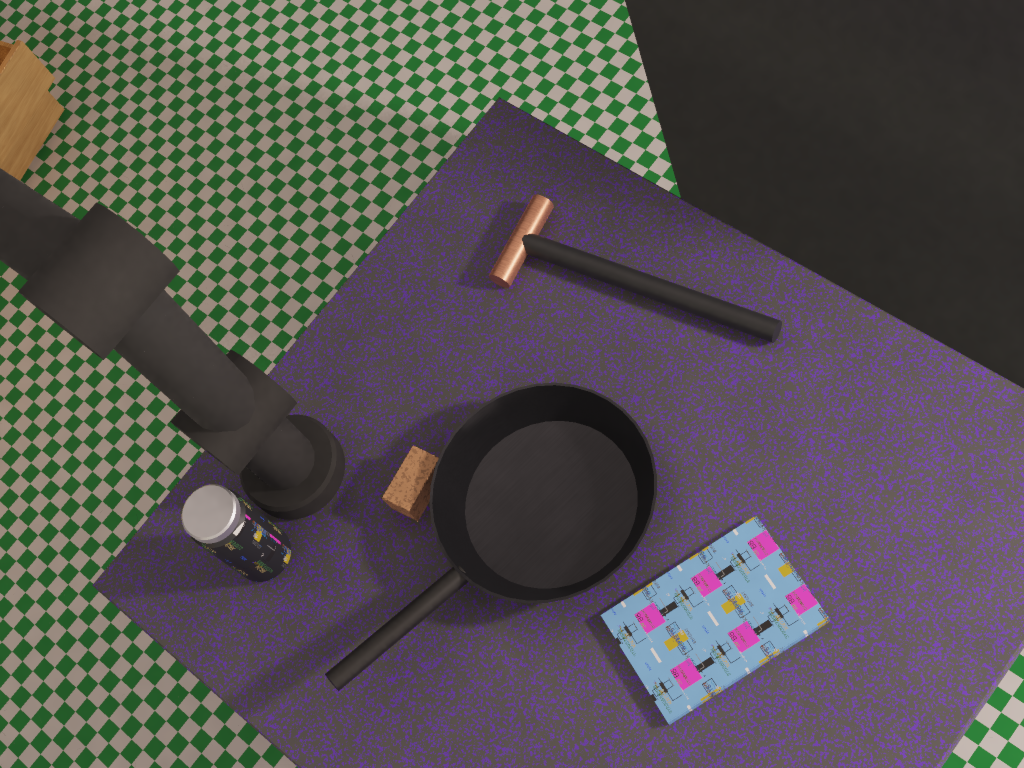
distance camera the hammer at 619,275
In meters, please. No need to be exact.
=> 1.6 metres, roughly.
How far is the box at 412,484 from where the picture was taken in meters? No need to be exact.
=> The depth is 1.6 metres.
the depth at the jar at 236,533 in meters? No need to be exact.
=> I'd estimate 1.5 metres.
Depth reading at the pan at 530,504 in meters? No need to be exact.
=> Maybe 1.6 metres.
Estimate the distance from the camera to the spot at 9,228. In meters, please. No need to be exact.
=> Maybe 1.2 metres.
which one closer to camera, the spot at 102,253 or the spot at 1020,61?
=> Pretty sure it's the spot at 102,253.
